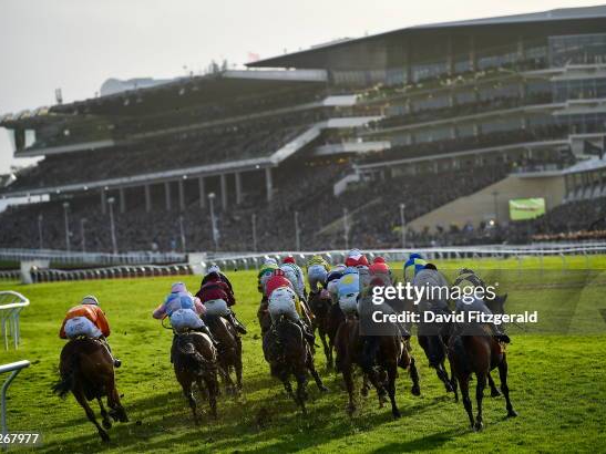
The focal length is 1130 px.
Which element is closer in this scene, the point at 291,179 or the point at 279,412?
the point at 279,412

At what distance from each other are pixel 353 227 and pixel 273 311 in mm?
47618

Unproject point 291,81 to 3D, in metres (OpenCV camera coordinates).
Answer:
(-0.76, -10.01, 77.87)

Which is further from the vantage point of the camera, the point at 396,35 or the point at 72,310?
the point at 396,35

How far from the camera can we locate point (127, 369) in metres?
18.9

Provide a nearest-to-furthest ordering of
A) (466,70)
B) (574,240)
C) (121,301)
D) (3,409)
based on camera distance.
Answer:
(3,409) → (121,301) → (574,240) → (466,70)

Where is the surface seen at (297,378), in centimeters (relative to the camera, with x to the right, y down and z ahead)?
(-7, 191, 1429)

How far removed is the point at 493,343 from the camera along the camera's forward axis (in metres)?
12.8

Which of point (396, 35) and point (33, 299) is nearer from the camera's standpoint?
point (33, 299)

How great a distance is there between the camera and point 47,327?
26006 mm

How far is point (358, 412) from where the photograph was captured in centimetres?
1375

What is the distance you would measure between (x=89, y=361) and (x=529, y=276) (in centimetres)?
593

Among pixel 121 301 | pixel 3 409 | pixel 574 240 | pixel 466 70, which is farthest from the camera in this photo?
pixel 466 70

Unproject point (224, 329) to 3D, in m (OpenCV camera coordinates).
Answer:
(-1.09, 1.42, 15.70)

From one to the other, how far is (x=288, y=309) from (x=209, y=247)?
53.4 m

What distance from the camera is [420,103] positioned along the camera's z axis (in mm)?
69845

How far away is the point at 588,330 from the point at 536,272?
117cm

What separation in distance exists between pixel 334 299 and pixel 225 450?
4514mm

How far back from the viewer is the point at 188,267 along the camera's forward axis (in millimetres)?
43669

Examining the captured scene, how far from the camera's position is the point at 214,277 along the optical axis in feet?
55.9

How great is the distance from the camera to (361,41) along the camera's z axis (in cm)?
7158

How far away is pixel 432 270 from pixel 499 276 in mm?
860

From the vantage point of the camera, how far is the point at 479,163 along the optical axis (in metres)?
64.0
